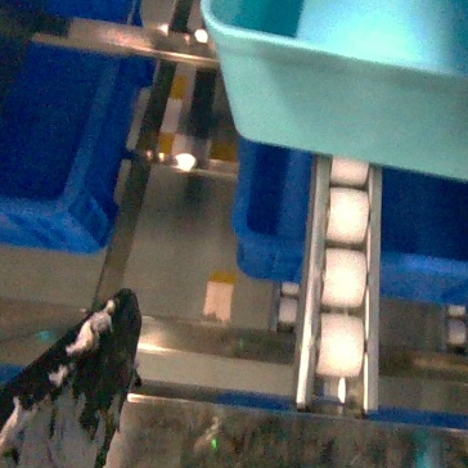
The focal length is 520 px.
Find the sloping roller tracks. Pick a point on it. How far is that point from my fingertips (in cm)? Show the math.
Where the fingertips would meet: pixel (353, 305), depth ≈ 10.0 cm
Sloping roller tracks: pixel (342, 301), depth ≈ 27.0 cm
Forward = object depth - fingertip depth = 27.0 - 10.0 = 17.0 cm
Right of the fingertips ≈ 0.9 cm
Down from the fingertips ≈ 3.6 cm
Distance = sqrt(forward^2 + right^2 + down^2) = sqrt(17.0^2 + 0.9^2 + 3.6^2) = 17.4 cm
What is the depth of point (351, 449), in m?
0.240
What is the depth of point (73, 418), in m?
0.075
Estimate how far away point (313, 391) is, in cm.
25.3
